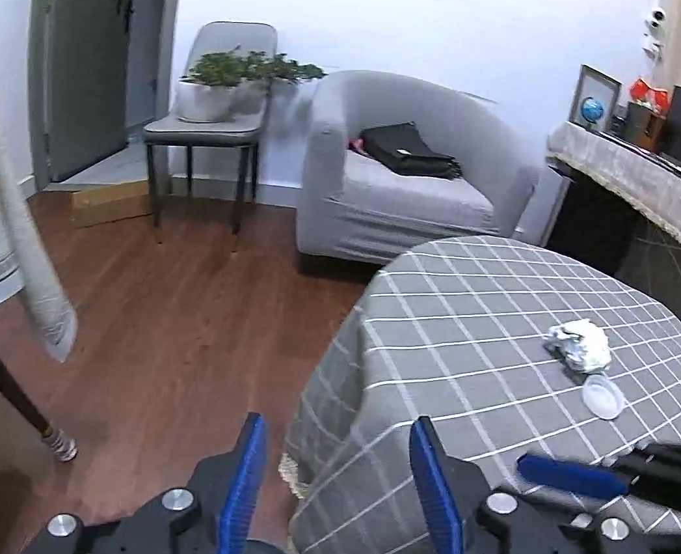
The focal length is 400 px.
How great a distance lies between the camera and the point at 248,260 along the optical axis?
1.35 metres

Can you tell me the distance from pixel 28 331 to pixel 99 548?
1.19m

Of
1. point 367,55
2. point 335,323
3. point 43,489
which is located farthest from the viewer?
point 367,55

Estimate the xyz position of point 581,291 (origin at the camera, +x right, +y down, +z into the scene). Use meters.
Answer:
(0.292, 0.010, 0.423)

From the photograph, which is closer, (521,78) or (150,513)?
(150,513)

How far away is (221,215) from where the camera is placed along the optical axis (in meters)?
1.63

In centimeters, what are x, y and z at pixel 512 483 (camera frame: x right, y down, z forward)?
(10.0, 11.5, 19.1)

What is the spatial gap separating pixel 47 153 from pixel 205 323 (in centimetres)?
168.5

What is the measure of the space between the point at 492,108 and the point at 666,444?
1.72m

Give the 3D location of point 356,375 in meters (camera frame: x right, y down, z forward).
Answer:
(0.013, 0.078, 0.311)

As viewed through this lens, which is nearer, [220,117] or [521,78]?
[220,117]

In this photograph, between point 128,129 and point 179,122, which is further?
point 128,129

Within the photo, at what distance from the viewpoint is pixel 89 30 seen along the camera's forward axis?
5.549 feet

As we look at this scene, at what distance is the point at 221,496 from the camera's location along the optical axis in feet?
0.26

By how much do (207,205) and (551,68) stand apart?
65.85 inches

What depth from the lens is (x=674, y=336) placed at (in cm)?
38.3

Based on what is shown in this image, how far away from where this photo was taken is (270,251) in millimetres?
1425

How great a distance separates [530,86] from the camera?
1.50 meters

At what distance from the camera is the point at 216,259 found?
4.363 feet

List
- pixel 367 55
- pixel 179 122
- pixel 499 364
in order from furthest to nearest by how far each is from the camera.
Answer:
pixel 367 55 > pixel 179 122 > pixel 499 364

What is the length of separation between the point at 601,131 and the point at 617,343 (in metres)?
1.67

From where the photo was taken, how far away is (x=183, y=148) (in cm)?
165.5

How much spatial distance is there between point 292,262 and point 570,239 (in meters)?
1.19
